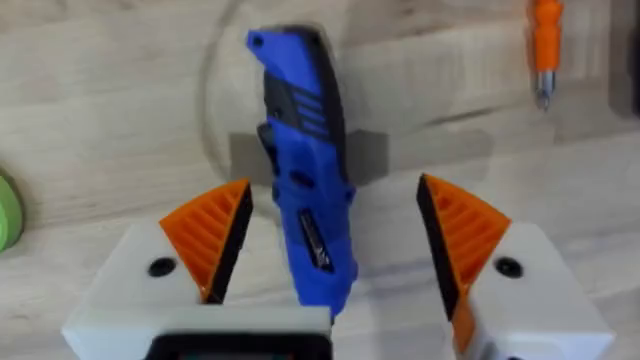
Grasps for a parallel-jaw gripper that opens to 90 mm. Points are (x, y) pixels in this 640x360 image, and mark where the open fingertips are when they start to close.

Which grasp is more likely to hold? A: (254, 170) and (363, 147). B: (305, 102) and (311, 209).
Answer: A

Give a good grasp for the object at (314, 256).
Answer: [[258, 184], [367, 167]]

